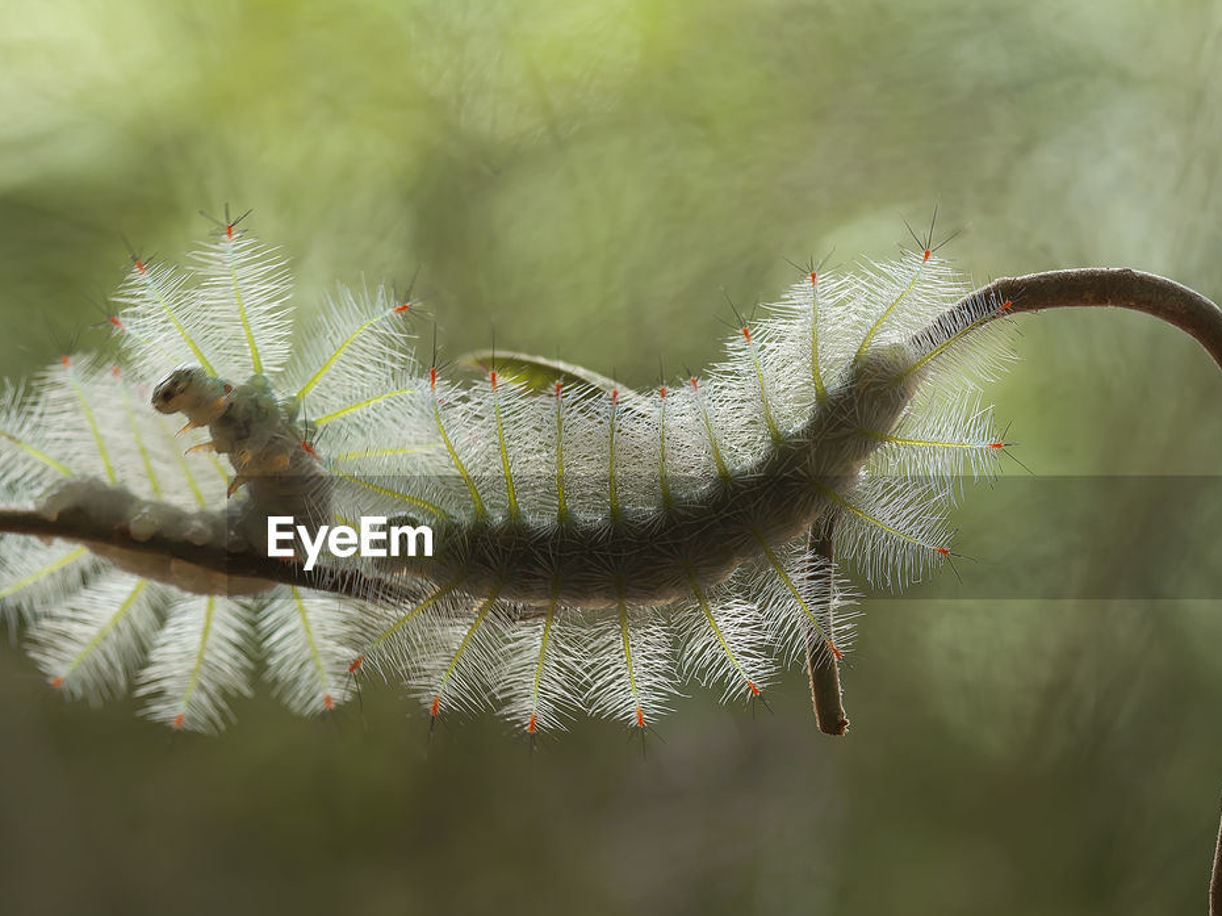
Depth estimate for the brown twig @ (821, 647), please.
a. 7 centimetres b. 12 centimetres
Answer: a
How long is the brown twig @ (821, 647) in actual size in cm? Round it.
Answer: 1 centimetre
